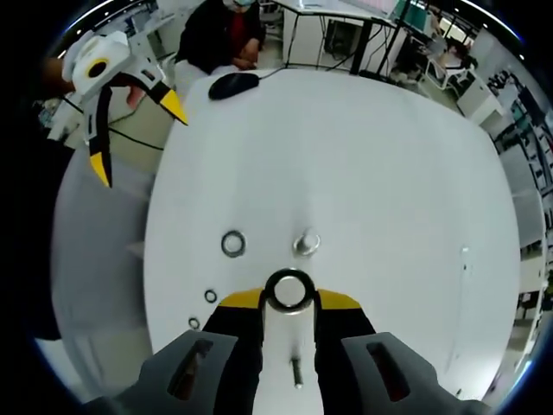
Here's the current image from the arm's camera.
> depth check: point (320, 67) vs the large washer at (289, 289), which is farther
point (320, 67)
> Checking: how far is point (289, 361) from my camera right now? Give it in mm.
184 mm
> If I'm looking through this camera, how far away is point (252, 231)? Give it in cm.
23.6 cm
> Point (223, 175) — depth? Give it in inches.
10.2 in
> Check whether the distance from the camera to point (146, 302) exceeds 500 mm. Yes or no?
no
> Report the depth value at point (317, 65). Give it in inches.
52.3 in
